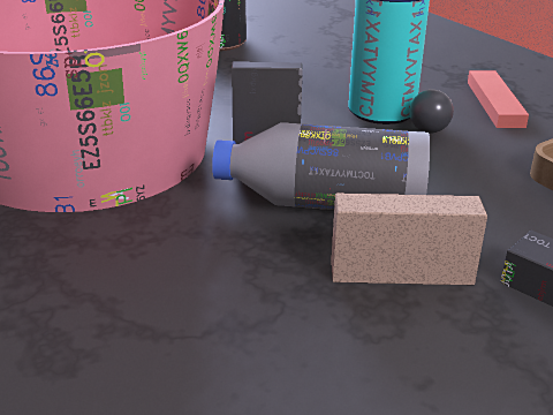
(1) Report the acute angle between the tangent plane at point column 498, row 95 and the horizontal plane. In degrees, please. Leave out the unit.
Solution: 0
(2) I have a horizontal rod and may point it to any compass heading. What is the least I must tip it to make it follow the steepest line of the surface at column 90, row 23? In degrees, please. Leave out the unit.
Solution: 82
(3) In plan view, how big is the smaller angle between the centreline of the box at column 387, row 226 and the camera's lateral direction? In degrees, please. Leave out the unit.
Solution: 1
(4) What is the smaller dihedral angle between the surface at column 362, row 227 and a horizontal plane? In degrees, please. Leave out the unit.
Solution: 90
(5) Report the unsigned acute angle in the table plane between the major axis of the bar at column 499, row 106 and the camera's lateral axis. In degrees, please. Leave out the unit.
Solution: 89
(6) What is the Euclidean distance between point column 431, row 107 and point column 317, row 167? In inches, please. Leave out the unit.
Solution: 7.2
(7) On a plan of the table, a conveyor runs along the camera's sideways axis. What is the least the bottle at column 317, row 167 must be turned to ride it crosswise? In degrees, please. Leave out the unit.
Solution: 83
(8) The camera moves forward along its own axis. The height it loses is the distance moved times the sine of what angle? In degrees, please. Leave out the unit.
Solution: 31
